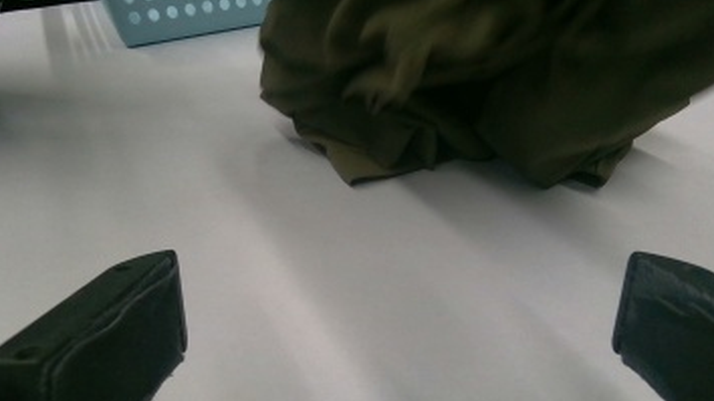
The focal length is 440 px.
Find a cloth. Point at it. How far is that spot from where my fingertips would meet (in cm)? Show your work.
Where the fingertips would meet: pixel (395, 261), depth ≈ 11.2 cm
Cloth: pixel (497, 75), depth ≈ 20.0 cm
Forward = object depth − fingertip depth = 20.0 − 11.2 = 8.8 cm
Right of the fingertips ≈ 5.4 cm
Down from the fingertips ≈ -8.0 cm
Total distance = √(forward² + right² + down²) = √(8.8² + 5.4² + (-8.0)²) = 13.1 cm
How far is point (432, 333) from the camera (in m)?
0.16
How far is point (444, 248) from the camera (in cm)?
19.1
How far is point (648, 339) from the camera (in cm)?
8.0
